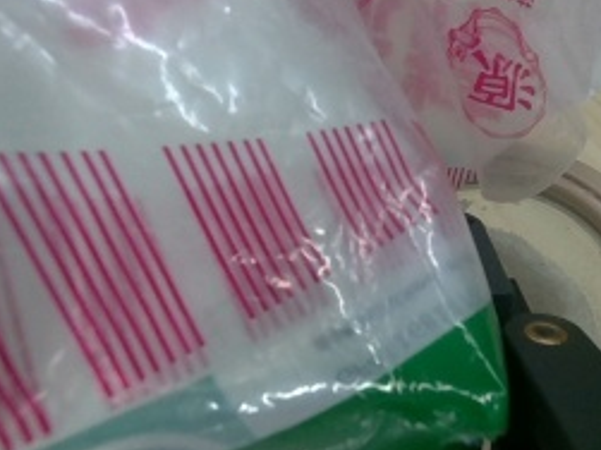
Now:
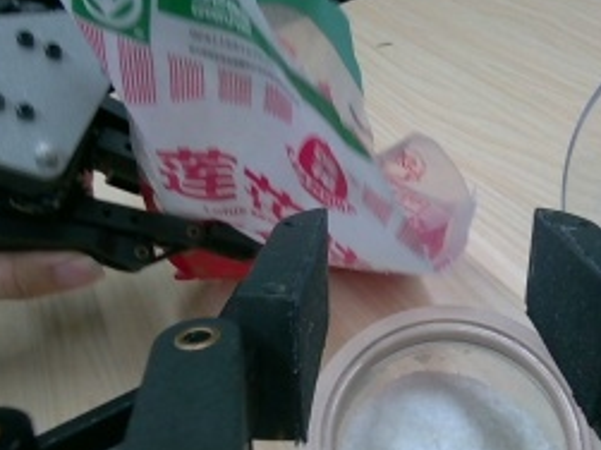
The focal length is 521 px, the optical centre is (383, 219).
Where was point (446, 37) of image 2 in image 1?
out of view
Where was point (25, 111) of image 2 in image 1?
out of view
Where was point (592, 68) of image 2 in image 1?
out of view
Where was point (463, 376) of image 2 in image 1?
[512, 229]
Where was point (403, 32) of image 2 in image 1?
out of view
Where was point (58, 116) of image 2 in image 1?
out of view
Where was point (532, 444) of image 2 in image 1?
[588, 313]
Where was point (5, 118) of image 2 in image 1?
out of view
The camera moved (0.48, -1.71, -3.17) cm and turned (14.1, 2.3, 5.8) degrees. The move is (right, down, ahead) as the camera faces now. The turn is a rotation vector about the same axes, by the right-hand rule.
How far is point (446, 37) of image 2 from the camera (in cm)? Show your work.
Same point in image 1: out of view, so can't triangulate
Depth: about 47.3 cm
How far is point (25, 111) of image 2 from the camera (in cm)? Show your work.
Same point in image 1: out of view, so can't triangulate
Depth: about 14.9 cm
